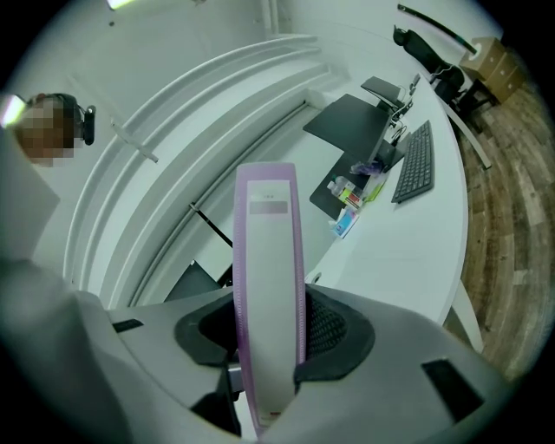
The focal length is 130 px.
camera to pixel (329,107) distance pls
52.7 cm
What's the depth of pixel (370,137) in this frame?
45.5 cm
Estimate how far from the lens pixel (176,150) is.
82.1 cm
